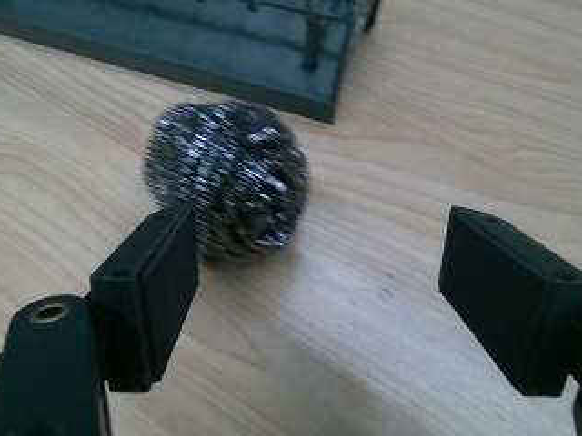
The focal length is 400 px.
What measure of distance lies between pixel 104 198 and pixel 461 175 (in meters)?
0.166

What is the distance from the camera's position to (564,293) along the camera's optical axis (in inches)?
2.64

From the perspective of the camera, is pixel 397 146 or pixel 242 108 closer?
pixel 242 108

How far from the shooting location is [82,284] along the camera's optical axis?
0.154 meters

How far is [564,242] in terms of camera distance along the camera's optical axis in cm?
17.2

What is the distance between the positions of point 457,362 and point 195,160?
0.380 feet

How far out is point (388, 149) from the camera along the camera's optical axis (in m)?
0.198

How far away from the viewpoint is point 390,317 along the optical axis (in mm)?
151

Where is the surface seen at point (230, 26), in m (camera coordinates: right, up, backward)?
(-0.033, 0.104, -0.213)

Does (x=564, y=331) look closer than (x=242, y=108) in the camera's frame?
Yes

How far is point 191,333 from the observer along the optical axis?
0.477 feet

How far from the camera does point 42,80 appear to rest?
0.218m

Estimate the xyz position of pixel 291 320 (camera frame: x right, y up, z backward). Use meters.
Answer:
(0.000, -0.039, -0.149)

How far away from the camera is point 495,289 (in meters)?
0.082

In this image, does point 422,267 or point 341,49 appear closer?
point 422,267

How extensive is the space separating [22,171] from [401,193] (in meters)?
0.177
